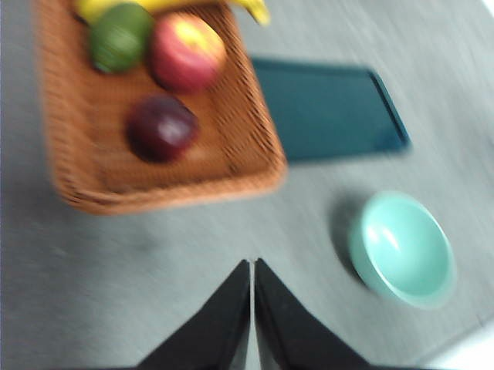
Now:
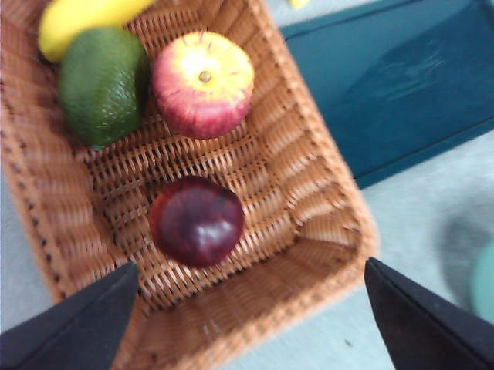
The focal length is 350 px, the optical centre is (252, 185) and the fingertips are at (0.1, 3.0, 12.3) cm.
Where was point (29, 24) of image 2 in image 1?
out of view
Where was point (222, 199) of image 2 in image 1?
[184, 111]
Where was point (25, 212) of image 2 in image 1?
[45, 75]
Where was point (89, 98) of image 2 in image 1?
[108, 30]
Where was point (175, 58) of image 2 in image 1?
[177, 25]
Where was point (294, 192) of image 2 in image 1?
[233, 143]
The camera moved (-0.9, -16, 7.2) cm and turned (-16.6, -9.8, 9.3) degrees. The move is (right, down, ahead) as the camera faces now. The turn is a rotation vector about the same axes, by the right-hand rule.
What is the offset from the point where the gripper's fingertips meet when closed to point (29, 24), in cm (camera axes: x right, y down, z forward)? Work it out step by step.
In image 1: out of view, so can't triangulate
Estimated depth ≈ 26.0 cm
Right of the camera = (x - centre x) · depth / focal length = (29 - 252) · 26.0 / 350 = -16.6 cm
Down from the camera = (y - centre y) · depth / focal length = (24 - 185) · 26.0 / 350 = -12.0 cm
Offset = (right, down, depth) - fingertips = (-16.6, -12.0, 26.0) - (0.1, 3.0, 12.3) = (-16.7, -15.0, 13.7) cm
Between the fingers? no
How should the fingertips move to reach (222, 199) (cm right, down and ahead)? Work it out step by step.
In image 1: (184, 111)
Lens distortion: small
With the camera's turn undone = (184, 111) rotated by (16.6, 9.8, -9.3) degrees = (220, 7)
Shift in y = 7 - 199 = -192 px
Pixels from centre = 7 - 185 = -178 px
Depth = (focal length · move down - pixels from centre · move ahead) / shift = (350 · (-16) - (-178) · 7.2) / (-192) = (-5600 - (-1281.6)) / (-192) = -4318.4 / (-192) = 22.5 cm
Right of the camera = (x - centre x) · depth / focal length = (222 - 252) · 22.5 / 350 = -1.9 cm
Down from the camera = (y - centre y) · depth / focal length = (199 - 185) · 22.5 / 350 = 0.9 cm
Offset = (right, down, depth) - fingertips = (-1.9, 0.9, 22.5) - (0.1, 3.0, 12.3) = (-2.0, -2.1, 10.2) cm
Between the fingers? no
